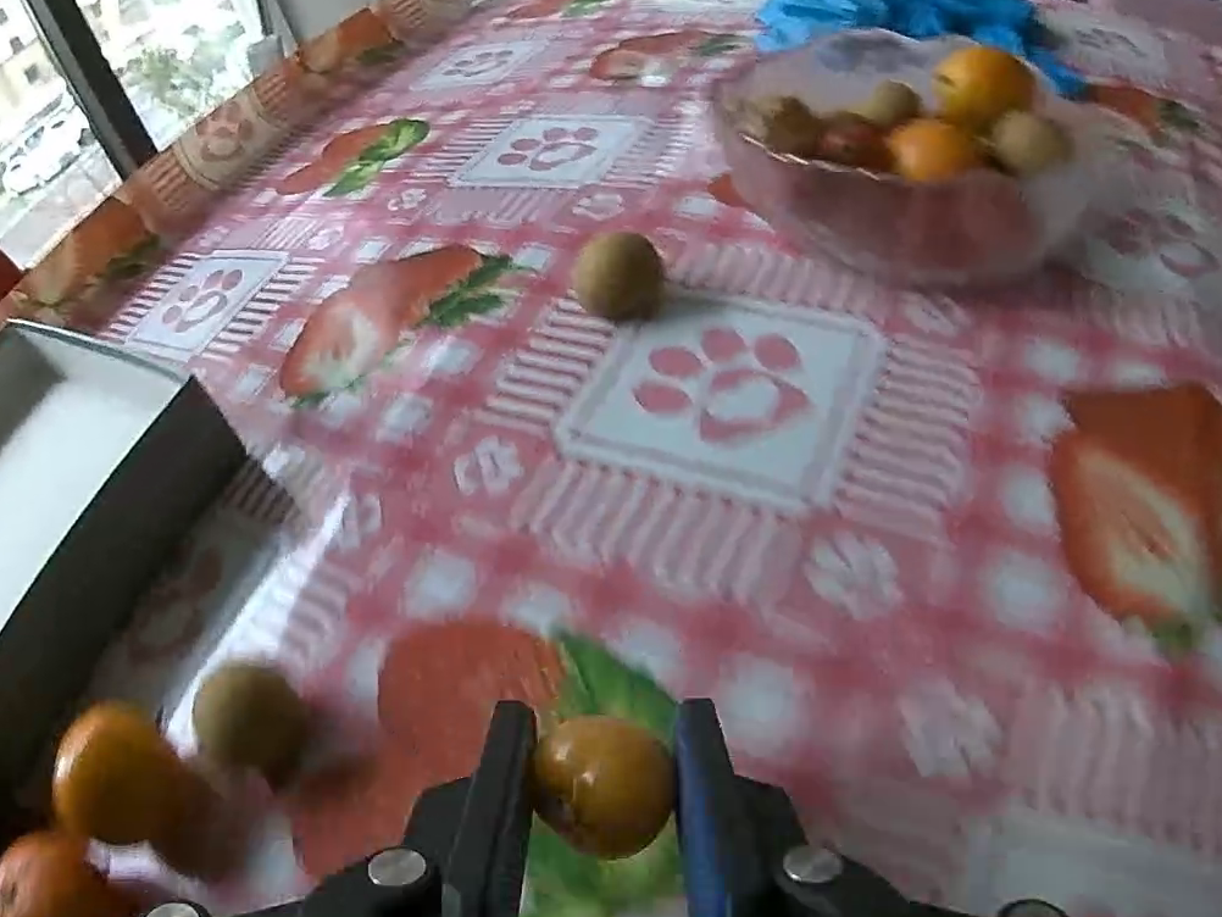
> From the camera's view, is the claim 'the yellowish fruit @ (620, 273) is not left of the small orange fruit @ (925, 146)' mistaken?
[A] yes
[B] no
A
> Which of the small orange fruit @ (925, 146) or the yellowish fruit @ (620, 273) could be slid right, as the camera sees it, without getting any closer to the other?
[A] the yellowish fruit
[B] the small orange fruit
B
